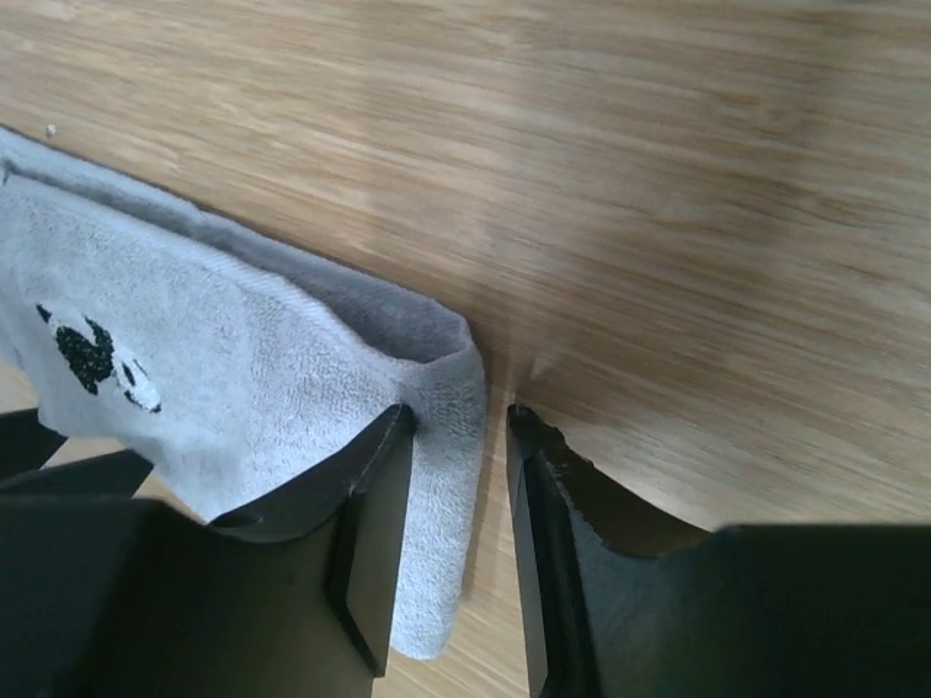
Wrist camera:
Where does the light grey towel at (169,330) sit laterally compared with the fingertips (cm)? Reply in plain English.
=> Relative to the jaws, the side-to-side position of the light grey towel at (169,330) is 9.5 centimetres to the left.
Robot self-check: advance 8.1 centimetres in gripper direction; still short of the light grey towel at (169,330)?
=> no
